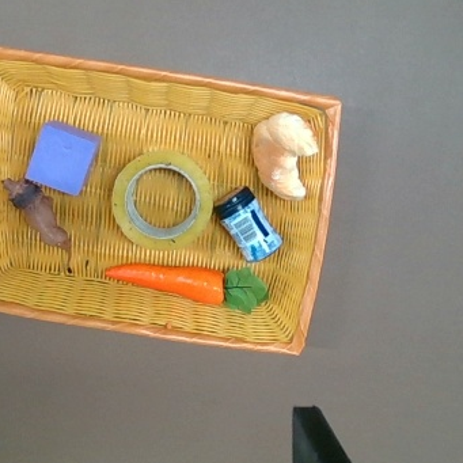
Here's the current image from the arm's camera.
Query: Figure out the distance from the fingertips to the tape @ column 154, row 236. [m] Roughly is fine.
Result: 0.44
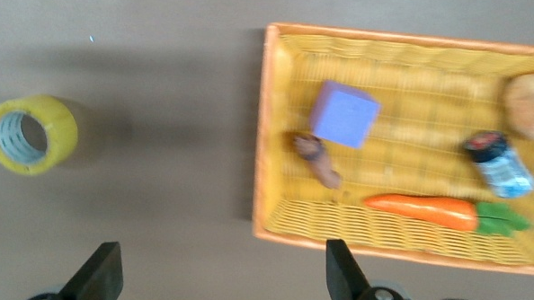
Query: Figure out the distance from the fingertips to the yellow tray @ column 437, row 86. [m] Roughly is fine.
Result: 0.40
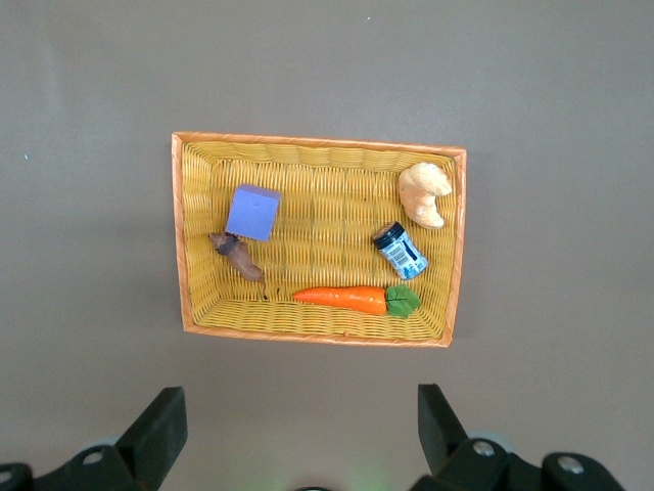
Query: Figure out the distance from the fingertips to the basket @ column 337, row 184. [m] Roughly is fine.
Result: 0.45
